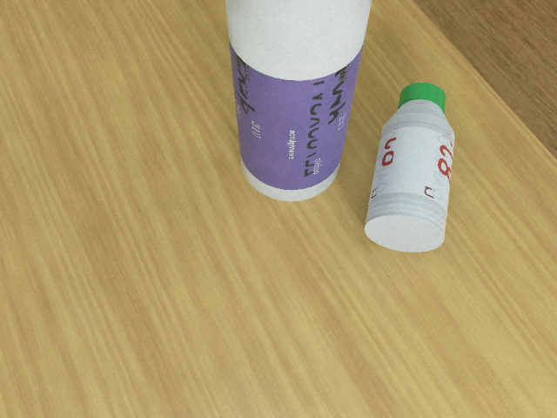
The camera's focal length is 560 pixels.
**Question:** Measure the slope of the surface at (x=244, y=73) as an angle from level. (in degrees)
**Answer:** 90

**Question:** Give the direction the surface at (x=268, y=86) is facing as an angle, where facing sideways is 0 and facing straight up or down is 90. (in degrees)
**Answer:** 0

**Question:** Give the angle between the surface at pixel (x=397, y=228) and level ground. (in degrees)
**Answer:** 90

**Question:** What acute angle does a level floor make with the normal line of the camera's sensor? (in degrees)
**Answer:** 62

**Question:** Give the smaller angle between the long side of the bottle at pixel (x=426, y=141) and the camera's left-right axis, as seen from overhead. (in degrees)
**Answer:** 77

